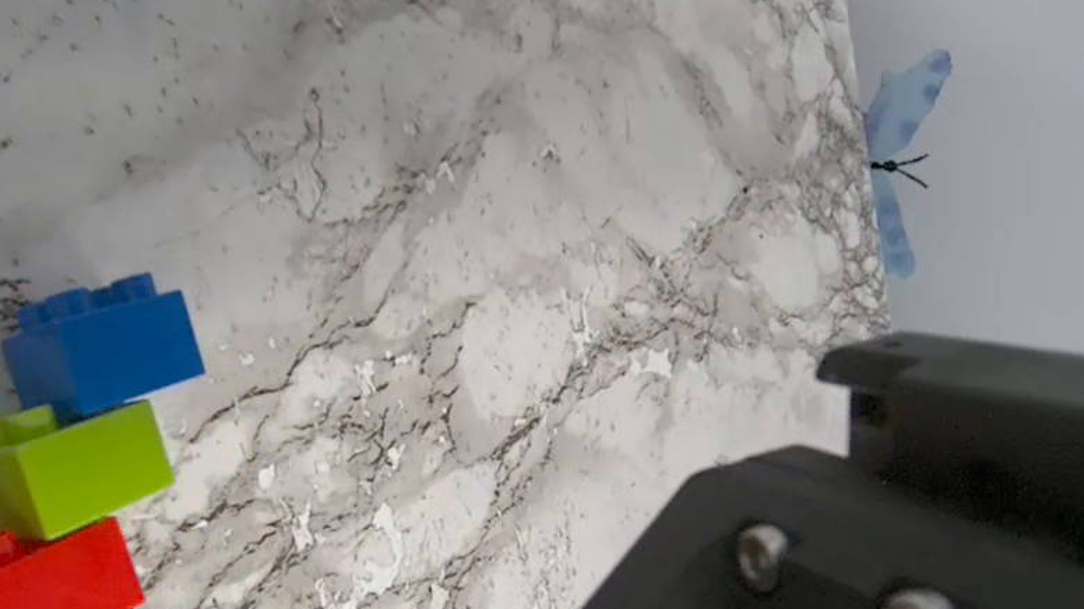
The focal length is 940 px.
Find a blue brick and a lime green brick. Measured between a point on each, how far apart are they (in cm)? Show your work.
Blue brick: pixel (109, 344), depth ~ 20.6 cm
Lime green brick: pixel (53, 478), depth ~ 19.6 cm
Gap in the image plane ~ 2.8 cm
Depth gap = 20.6 - 19.6 = 1.0 cm
Total distance = sqrt(gap in the image plane**2 + depth gap**2) = sqrt(2.8**2 + 1.0**2) = 3.0 cm
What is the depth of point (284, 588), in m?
0.28
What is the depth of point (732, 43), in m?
0.49
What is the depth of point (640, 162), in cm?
42.1
